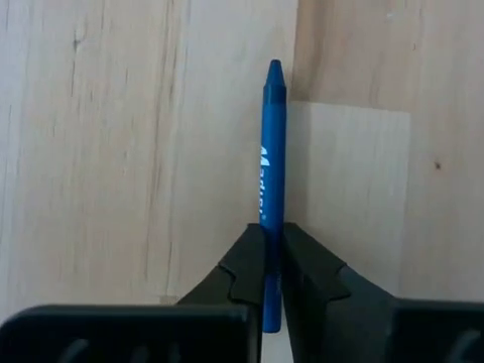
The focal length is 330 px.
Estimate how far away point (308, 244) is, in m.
0.087
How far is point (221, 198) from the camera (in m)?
0.100
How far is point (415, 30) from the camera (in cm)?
10.1
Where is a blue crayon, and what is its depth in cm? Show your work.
Position in the image: (274, 102)
Endpoints: (268, 332), (275, 60)
Span in the image = √((275 − 268)² + (332 − 60)²) = 272 px
Physical span ≈ 8.0 cm
Depth = focal length × physical span ÷ span in the image = 330 × 8.0 ÷ 272 = 9.7 cm
